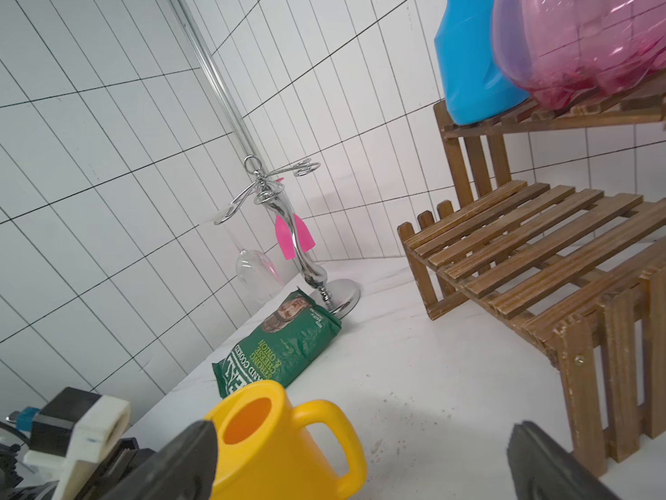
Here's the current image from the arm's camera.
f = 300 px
Query: Based on this camera view, which vertical direction (down or up) increases the gripper's clearance from the yellow watering can at 271,461?
Result: Up.
Query: if the gripper shifts left, is it moving away from the yellow watering can at 271,461? Write 1 for yes and 0 for no.
Result: 0
Query: Moving the gripper 29 centimetres ahead, are its fingertips carried past the shelf rack at 551,245? Write 1 for yes and 0 for no.
Result: 1
Query: Image-space vertical direction needed to move the yellow watering can at 271,461 onto the shelf rack at 551,245: up or down?
Result: Up.
Query: Given that the yellow watering can at 271,461 won't move, must the shelf rack at 551,245 go left or right to reach it?
Result: Left.
Query: Thinking about the yellow watering can at 271,461, would the shelf rack at 551,245 need to go farther away from the camera or closer to the camera to end up in the same spot?
Result: Closer.
